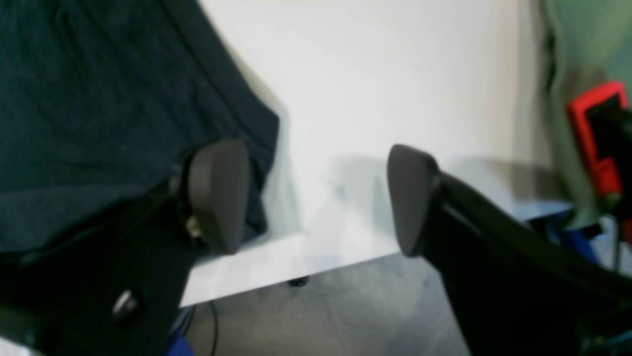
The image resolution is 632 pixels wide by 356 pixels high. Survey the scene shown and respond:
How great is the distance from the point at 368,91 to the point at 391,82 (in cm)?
1.2

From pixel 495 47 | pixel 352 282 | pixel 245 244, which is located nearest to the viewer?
pixel 495 47

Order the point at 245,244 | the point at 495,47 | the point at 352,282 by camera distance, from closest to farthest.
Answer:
the point at 495,47 → the point at 245,244 → the point at 352,282

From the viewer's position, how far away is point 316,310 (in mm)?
1149

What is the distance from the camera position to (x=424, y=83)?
0.14 metres

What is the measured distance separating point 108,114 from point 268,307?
1175mm

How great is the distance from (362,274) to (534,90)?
3.442 ft

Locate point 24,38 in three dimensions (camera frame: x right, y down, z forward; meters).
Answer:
(-0.159, -0.076, 0.143)

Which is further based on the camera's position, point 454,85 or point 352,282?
point 352,282

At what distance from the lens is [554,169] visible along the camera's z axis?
0.15 metres

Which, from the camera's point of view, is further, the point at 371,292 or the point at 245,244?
the point at 371,292

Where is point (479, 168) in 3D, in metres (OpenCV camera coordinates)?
(0.090, -0.006, 0.149)

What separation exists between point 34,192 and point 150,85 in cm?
11.3

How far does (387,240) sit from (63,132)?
0.20 meters

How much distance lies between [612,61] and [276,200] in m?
0.18

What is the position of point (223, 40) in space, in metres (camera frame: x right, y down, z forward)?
(-0.048, -0.071, 0.138)

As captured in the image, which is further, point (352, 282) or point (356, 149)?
point (352, 282)

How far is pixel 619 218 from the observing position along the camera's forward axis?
140 millimetres

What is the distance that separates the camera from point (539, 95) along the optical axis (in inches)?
5.33

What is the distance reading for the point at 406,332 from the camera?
116.3cm

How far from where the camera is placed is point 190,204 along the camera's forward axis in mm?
73

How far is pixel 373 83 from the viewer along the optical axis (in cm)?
14.0

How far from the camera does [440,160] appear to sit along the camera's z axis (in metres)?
0.15
